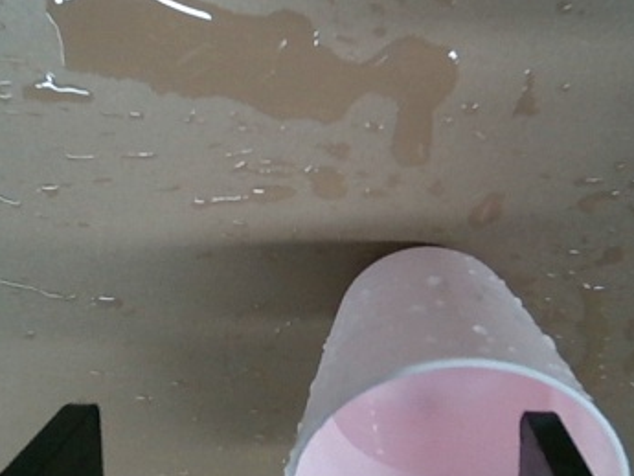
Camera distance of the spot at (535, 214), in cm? Close to 22.0 cm.
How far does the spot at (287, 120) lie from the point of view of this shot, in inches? Looks like 8.3 in.
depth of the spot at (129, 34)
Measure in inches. About 8.0 in from the camera.
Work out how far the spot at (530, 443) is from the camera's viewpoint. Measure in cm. 14.4 cm from the camera.
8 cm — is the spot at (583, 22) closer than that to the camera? No.
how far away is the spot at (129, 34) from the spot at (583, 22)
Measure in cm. Straight line: 13.1 cm.
